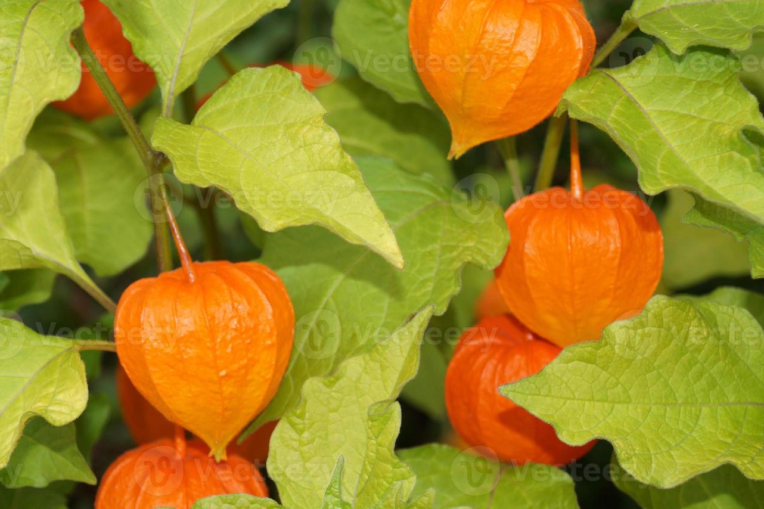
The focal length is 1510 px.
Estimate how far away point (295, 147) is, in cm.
37.6
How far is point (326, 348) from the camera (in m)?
0.423
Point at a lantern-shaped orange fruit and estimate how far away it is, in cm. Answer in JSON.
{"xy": [580, 257], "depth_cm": 40.5}
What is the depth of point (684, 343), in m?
0.394
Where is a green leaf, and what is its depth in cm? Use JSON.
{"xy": [664, 391], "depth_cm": 39.0}
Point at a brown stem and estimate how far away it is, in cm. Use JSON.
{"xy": [180, 244], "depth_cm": 39.5}
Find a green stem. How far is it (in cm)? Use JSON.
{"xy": [512, 164], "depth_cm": 47.5}
